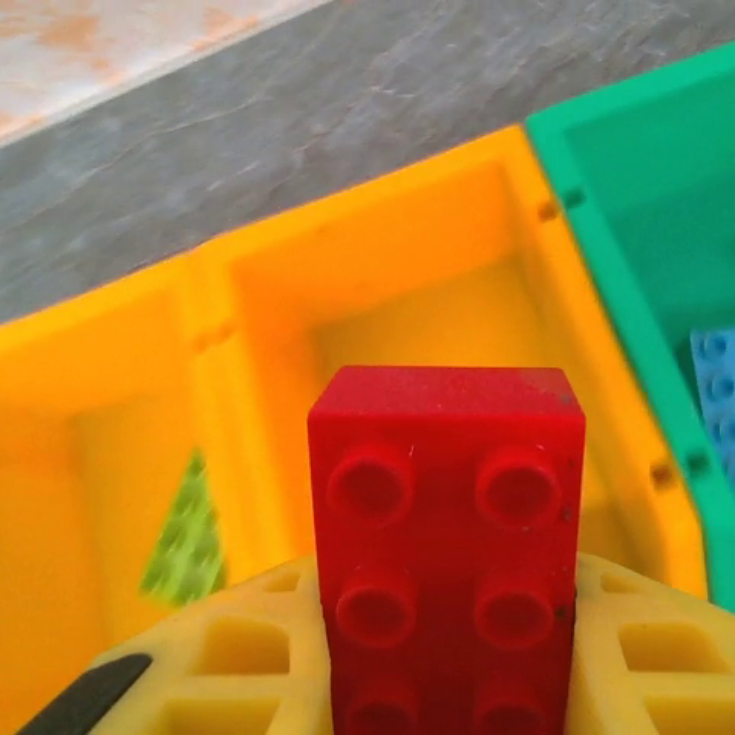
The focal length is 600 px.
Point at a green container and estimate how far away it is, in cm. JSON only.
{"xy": [636, 170], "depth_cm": 23.1}
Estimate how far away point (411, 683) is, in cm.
7.2
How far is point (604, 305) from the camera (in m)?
0.18
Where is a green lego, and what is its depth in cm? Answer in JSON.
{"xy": [184, 538], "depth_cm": 24.7}
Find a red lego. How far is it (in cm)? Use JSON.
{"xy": [446, 538], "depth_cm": 6.6}
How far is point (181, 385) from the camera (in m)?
0.27
